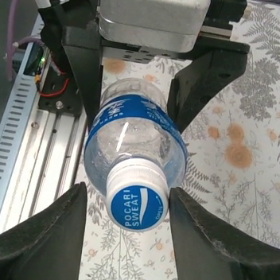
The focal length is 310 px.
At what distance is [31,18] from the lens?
582mm

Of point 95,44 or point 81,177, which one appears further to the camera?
point 81,177

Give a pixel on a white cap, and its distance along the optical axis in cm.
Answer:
(137,193), 14.0 cm

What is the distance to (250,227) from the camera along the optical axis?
0.475m

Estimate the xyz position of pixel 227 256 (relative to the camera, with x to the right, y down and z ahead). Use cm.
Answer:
(1.9, 2.5, 6.7)

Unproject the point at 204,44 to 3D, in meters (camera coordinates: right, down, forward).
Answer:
(0.037, -0.055, 0.182)

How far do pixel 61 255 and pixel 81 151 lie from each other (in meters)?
0.400

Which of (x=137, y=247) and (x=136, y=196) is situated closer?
(x=136, y=196)

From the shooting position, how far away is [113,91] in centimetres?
25.6

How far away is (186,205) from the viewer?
11.5 centimetres

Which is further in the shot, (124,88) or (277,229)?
(277,229)

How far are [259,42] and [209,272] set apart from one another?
64.2 cm

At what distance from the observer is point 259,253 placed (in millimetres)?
70

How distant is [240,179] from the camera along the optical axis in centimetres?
50.5

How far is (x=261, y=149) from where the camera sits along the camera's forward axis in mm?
533

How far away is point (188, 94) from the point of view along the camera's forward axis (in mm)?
217

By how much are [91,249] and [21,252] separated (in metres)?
0.386

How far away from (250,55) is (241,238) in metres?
0.596
